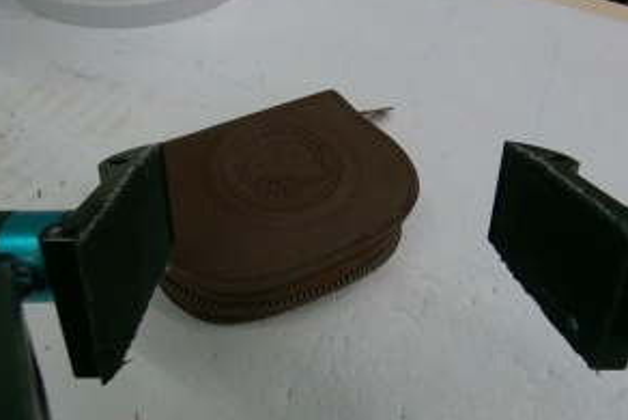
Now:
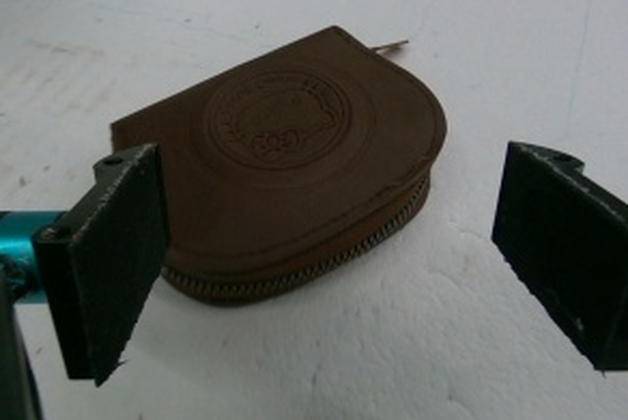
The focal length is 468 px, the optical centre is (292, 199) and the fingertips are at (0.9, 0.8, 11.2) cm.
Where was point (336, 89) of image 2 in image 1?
[330, 146]
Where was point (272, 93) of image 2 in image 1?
[275, 143]
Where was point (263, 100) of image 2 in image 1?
[267, 148]
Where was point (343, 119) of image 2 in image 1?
[334, 173]
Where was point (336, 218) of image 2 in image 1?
[322, 257]
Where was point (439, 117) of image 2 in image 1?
[414, 180]
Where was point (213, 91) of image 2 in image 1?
[225, 135]
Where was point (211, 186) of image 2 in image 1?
[218, 218]
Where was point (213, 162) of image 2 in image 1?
[221, 198]
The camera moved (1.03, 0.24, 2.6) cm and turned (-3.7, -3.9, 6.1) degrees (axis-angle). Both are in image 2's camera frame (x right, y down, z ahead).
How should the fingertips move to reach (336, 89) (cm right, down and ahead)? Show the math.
In image 1: (330, 146)
Lens distortion: small
Corrected for the turn = (330, 146) rotated by (3.7, 3.9, -6.1) degrees = (355, 109)
Disparity in y = 109 - 89 = 20 px
Pixels from centre = 109 - 199 = -90 px
Depth = (focal length * move down - pixels from centre * move ahead) / disparity = (468 * 0.24 - (-90) * 2.6) / 20 = (112.32 - (-234)) / 20 = 346.32 / 20 = 17.3 cm
Right of the camera = (x - centre x) * depth / focal length = (336 - 292) * 17.3 / 468 = 1.6 cm
Down from the camera = (y - centre y) * depth / focal length = (89 - 199) * 17.3 / 468 = -4.1 cm
From the fingertips = (right, down, depth) - fingertips = (1.6, -4.1, 17.3) - (0.9, 0.8, 11.2) = (0.7, -4.9, 6.1) cm
Would closing now pinch that exact spot? no
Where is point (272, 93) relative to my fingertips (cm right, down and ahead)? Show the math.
In image 1: (275, 143)
Lens distortion: small
Corrected for the turn = (275, 143) rotated by (3.7, 3.9, -6.1) degrees = (299, 113)
Disparity in x = 299 - 272 = 27 px
Pixels from centre = 299 - 292 = 7 px
Depth = (focal length * move right - pixels from centre * move ahead) / disparity = (468 * 1.03 - 7 * 2.6) / 27 = (482.04 - 18.2) / 27 = 463.84 / 27 = 17.2 cm
Right of the camera = (x - centre x) * depth / focal length = (272 - 292) * 17.2 / 468 = -0.7 cm
Down from the camera = (y - centre y) * depth / focal length = (93 - 199) * 17.2 / 468 = -3.9 cm
From the fingertips = (right, down, depth) - fingertips = (-0.7, -3.9, 17.2) - (0.9, 0.8, 11.2) = (-1.6, -4.7, 6.0) cm
Would closing now pinch that exact spot? no
